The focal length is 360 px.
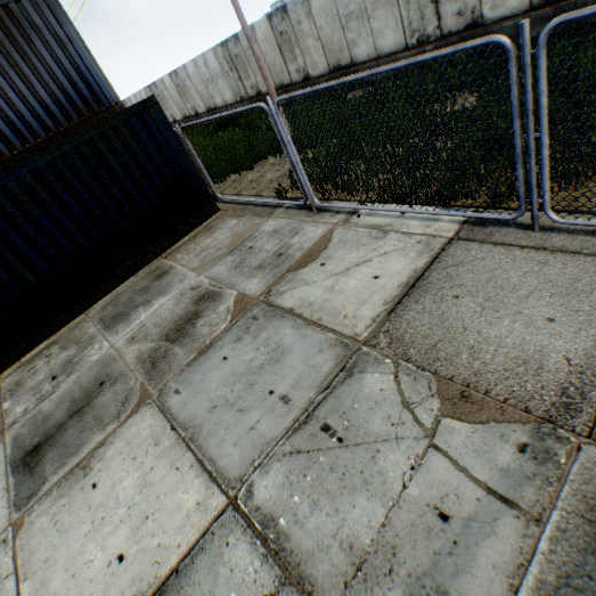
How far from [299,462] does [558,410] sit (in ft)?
6.93

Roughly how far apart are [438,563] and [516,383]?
4.93 feet

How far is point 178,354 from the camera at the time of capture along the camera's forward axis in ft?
17.4

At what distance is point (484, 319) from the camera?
3.74 m

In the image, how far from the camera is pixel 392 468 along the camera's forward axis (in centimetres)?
304

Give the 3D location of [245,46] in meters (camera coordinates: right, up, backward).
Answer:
(-2.54, 12.12, -16.64)

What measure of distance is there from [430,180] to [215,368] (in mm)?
4893

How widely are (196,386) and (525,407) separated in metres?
3.49

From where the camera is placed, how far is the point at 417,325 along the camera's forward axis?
402 cm

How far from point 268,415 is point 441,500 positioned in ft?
5.80

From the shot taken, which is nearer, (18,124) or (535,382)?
(535,382)

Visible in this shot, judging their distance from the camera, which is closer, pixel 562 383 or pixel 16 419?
pixel 562 383

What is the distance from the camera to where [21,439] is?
526 centimetres

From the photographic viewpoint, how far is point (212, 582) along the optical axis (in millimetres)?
2935

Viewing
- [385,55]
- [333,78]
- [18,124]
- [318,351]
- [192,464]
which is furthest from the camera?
[333,78]

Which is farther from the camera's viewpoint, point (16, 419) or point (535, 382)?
point (16, 419)

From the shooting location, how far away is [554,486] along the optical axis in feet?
8.47

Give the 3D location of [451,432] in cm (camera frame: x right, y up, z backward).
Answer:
(123, -107, -308)

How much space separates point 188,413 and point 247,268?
2.83 m

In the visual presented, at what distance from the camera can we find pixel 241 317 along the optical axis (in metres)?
5.40

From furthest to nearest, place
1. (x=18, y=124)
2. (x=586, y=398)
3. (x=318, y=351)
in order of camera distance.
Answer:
(x=18, y=124) > (x=318, y=351) > (x=586, y=398)

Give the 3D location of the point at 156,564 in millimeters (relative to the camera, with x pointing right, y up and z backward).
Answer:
(-1203, -2241, -3199)

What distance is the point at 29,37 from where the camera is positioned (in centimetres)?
783
